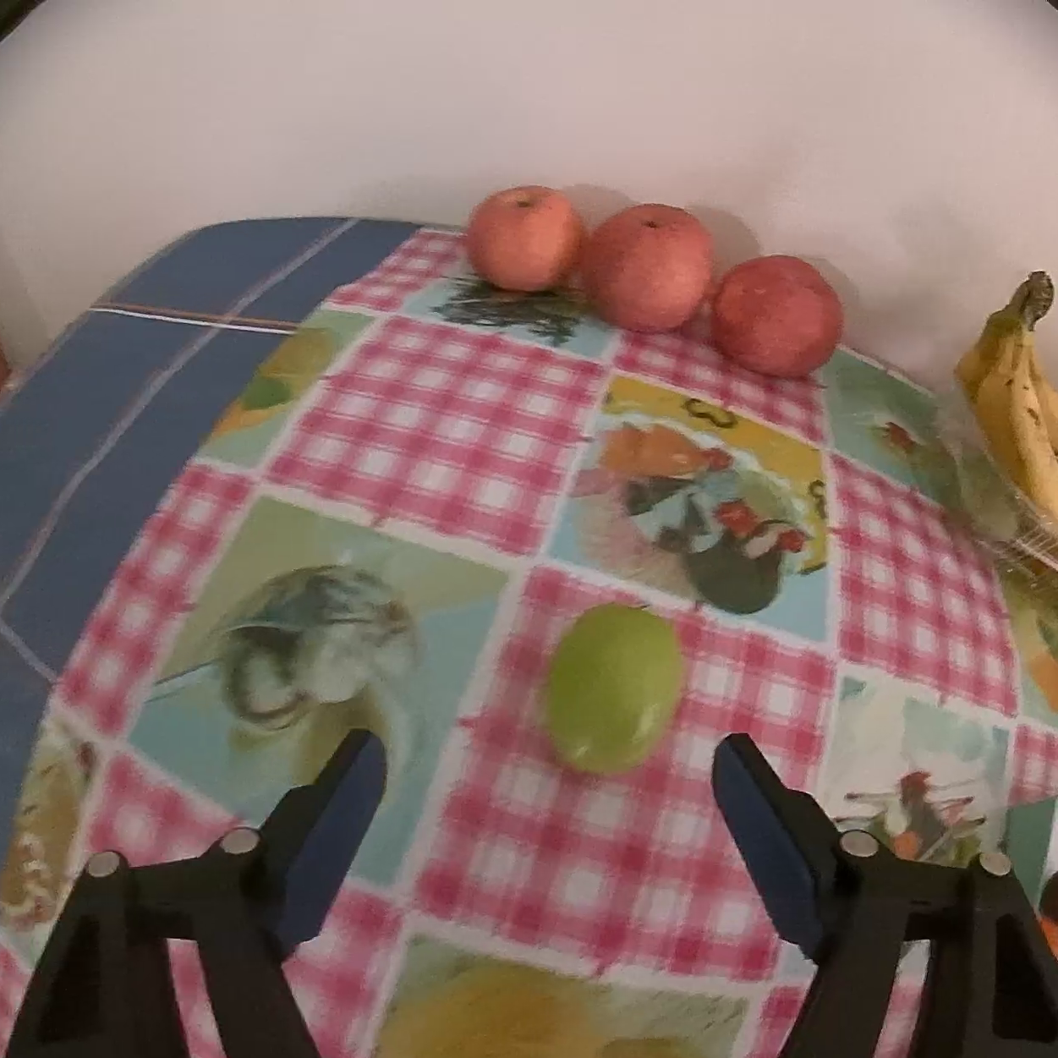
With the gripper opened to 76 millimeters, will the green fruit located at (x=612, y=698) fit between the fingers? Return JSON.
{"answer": true}
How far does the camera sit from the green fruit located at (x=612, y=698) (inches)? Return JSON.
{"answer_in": 5.2}
